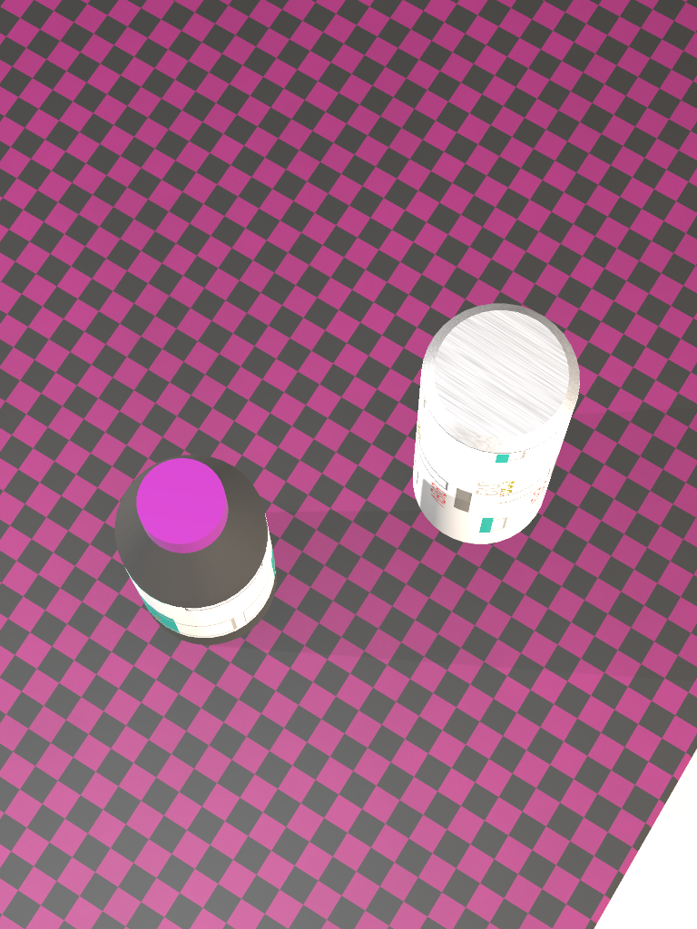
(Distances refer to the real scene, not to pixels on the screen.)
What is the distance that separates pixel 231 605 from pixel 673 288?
0.235 meters

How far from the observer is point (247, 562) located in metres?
0.663

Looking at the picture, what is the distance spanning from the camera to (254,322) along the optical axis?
0.778 meters

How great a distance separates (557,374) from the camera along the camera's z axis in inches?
24.77

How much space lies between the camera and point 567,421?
63.3cm

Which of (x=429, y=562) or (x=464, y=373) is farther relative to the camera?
(x=429, y=562)

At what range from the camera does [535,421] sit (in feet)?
2.049

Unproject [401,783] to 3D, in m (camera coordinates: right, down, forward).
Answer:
(0.020, 0.122, 0.725)

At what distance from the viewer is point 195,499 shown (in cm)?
63.6

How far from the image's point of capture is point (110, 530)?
2.474 feet

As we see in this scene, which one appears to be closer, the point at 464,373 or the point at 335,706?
the point at 464,373

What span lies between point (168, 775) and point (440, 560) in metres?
0.135

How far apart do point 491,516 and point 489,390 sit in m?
0.089

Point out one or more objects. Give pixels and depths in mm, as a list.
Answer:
- bottle [198,548]: 642 mm

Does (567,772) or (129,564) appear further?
(567,772)

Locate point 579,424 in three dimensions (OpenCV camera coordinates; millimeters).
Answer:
(93, -16, 765)

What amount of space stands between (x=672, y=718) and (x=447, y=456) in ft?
0.515

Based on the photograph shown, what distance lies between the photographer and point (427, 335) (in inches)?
30.55
